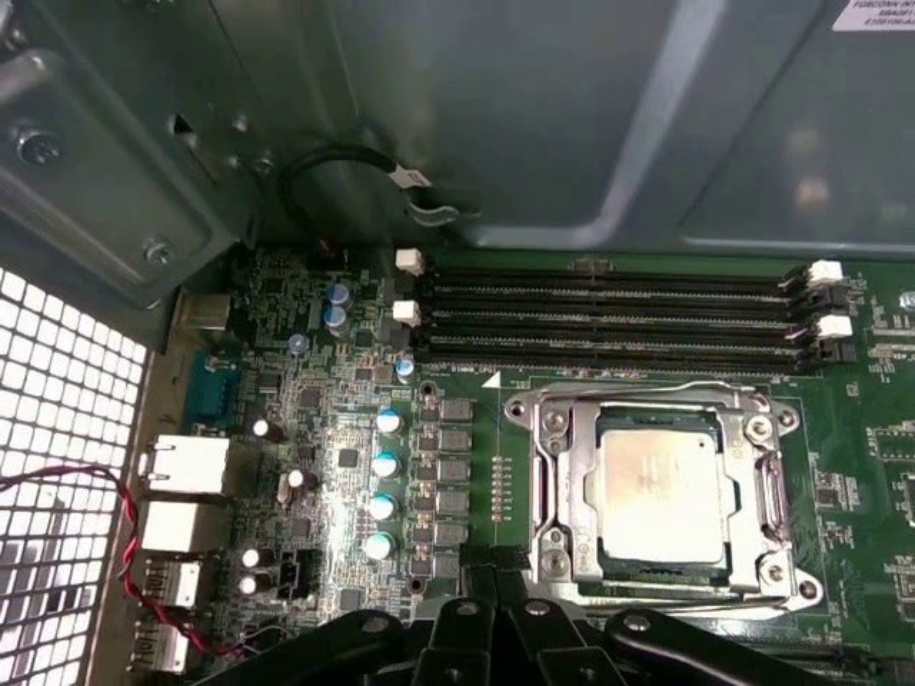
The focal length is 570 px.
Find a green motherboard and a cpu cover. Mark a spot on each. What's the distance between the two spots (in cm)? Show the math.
Green motherboard: pixel (345, 473), depth ≈ 19.7 cm
Cpu cover: pixel (646, 403), depth ≈ 19.5 cm
Gap in the image plane ≈ 10.8 cm
Depth gap = 19.7 - 19.5 = 0.2 cm
Distance = sqrt(gap in the image plane^2 + depth gap^2) = sqrt(10.8^2 + 0.2^2) = 10.8 cm
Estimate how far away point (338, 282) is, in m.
0.220
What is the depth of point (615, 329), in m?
0.208
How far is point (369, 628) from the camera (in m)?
0.102
